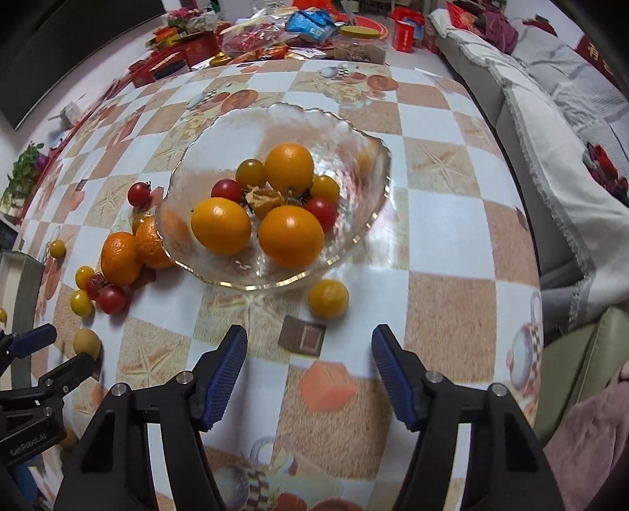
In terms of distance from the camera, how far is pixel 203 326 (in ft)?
0.448

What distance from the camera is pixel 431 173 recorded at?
16.5 cm

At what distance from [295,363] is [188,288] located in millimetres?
84

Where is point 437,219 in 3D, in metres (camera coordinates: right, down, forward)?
(0.091, -0.035, 0.151)

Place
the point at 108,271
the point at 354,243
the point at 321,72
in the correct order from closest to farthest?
the point at 354,243 < the point at 108,271 < the point at 321,72

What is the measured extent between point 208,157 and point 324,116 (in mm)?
82

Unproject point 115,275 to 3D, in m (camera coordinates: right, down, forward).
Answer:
(-0.130, 0.005, 0.125)

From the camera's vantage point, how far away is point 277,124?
14.5 centimetres

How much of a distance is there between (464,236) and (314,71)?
277mm

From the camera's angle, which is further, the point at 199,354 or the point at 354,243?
the point at 199,354

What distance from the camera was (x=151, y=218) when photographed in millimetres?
132

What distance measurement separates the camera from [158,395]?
0.207ft

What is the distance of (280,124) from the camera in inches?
5.71

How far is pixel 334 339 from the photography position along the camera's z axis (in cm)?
13.1

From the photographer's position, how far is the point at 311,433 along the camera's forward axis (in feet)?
0.367

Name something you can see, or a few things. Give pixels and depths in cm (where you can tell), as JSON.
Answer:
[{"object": "yellow tomato", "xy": [328, 298], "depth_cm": 12.2}, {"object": "glass bowl", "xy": [369, 149]}, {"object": "sofa", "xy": [569, 117]}]

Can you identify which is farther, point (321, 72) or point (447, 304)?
point (321, 72)

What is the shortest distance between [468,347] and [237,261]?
0.502 feet
